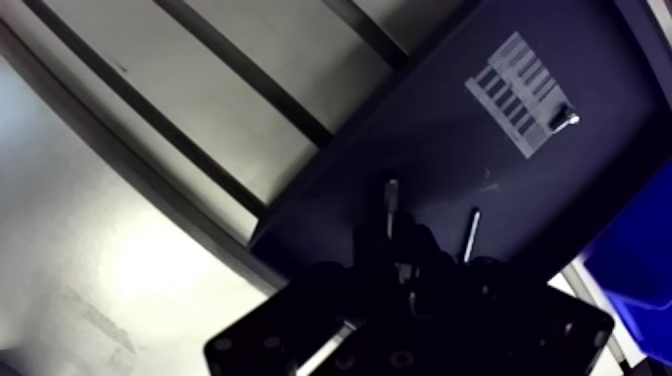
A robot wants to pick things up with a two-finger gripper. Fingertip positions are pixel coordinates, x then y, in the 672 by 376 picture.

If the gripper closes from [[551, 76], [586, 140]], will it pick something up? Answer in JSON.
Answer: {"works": true}

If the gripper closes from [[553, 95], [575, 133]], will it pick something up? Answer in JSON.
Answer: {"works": true}

